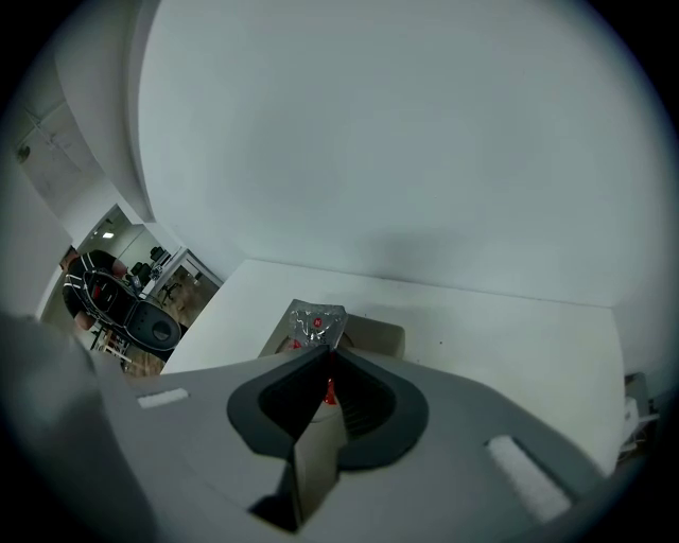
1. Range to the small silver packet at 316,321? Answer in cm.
12 centimeters.
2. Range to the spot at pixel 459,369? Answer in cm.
12 centimeters.
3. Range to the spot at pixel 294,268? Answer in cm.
33 centimeters.
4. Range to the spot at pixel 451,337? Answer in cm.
14 centimeters.
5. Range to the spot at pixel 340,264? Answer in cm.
26 centimeters.
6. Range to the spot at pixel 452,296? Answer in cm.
17 centimeters.
